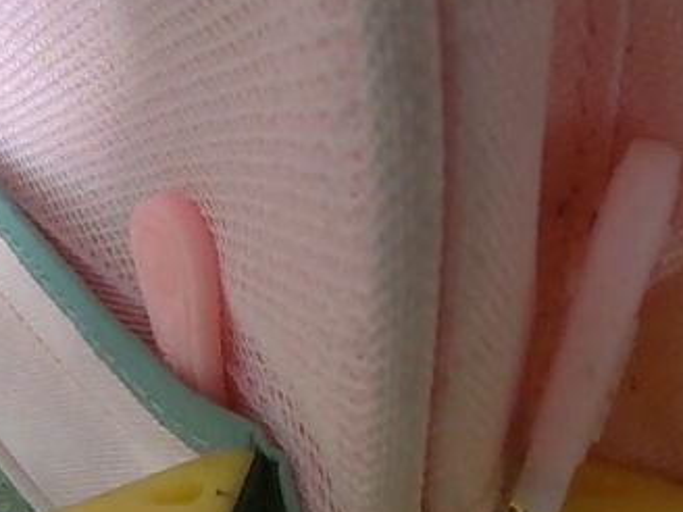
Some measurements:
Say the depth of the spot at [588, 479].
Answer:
approximately 7.9 centimeters
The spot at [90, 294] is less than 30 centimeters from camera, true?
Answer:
yes
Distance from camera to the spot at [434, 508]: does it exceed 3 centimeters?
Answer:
yes
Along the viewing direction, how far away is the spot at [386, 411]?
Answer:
approximately 6.7 centimeters
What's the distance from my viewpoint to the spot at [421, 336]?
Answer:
approximately 6.4 centimeters
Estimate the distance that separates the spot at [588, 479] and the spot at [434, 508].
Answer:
approximately 1.6 centimeters
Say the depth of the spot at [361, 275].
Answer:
approximately 6.2 centimeters
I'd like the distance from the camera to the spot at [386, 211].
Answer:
approximately 5.9 centimeters
